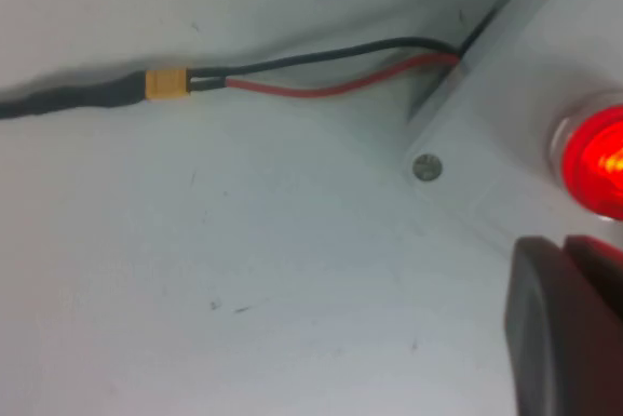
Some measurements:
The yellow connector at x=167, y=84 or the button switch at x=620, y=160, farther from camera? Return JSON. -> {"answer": "yellow connector"}
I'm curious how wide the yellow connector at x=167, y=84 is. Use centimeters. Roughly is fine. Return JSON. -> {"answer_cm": 1}
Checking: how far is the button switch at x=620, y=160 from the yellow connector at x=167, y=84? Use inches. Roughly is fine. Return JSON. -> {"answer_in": 6}
